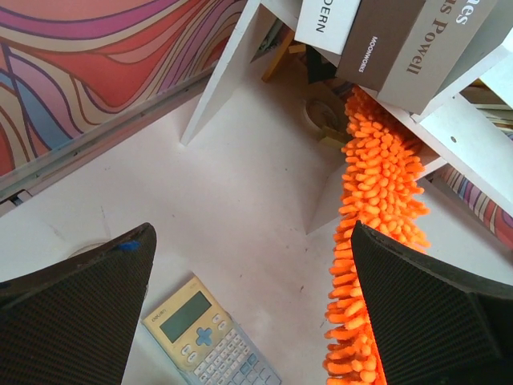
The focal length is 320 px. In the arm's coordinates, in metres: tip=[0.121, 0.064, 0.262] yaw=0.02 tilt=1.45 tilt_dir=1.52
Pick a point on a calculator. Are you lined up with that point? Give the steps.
Calculator: pixel (205, 344)
Where the gripper would land if lowered vertically: (144, 318)
Gap right in the image ≈ 0.067 m
Gap up in the image ≈ -0.024 m
Image right, in the arm's axes = (cos(yaw), sin(yaw)) = (cos(0.02), sin(0.02)) = (1.000, 0.020)
Image up, in the arm's axes = (-sin(yaw), cos(yaw)) = (-0.020, 1.000)
Move = gap right * image right + gap up * image up = 0.067 * (1.000, 0.020) + (-0.024) * (-0.020, 1.000) = (0.067, -0.023) m
Target = tip + move = (0.121, 0.064) + (0.067, -0.023) = (0.188, 0.041) m
Distance to move = sqrt(0.067^2 + (-0.023)^2) = 0.071 m
Lined up (within 0.02 m)? 0.071 >= 0.02, so no
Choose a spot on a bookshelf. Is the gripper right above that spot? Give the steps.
Bookshelf: pixel (463, 140)
Where the gripper would land if lowered vertically: (144, 318)
Gap right in the image ≈ 0.261 m
Gap up in the image ≈ 0.163 m
Image right, in the arm's axes = (cos(yaw), sin(yaw)) = (cos(0.02), sin(0.02)) = (1.000, 0.020)
Image up, in the arm's axes = (-sin(yaw), cos(yaw)) = (-0.020, 1.000)
Move = gap right * image right + gap up * image up = 0.261 * (1.000, 0.020) + 0.163 * (-0.020, 1.000) = (0.258, 0.168) m
Target = tip + move = (0.121, 0.064) + (0.258, 0.168) = (0.379, 0.232) m
Distance to move = sqrt(0.258^2 + 0.168^2) = 0.308 m
Lined up (within 0.02 m)? 0.308 >= 0.02, so no
